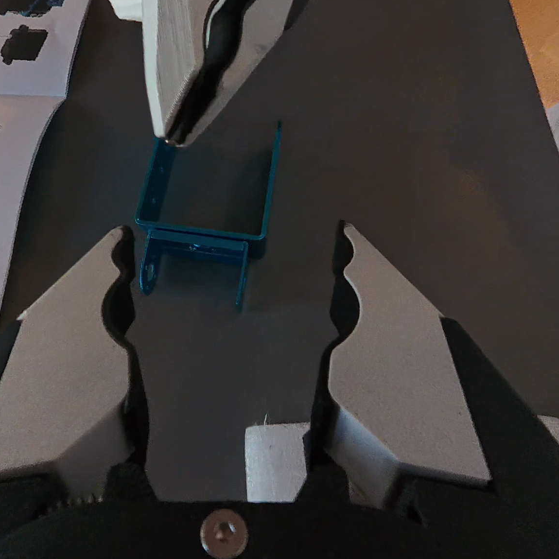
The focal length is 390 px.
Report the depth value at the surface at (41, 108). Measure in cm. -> around 19.3 centimetres
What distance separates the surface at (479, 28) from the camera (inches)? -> around 8.7 inches
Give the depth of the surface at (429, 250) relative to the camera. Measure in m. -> around 0.188 metres
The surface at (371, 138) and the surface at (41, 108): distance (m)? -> around 0.175 metres
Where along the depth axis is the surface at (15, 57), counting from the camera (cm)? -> around 20.5 centimetres
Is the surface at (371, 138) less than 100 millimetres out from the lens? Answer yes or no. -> no
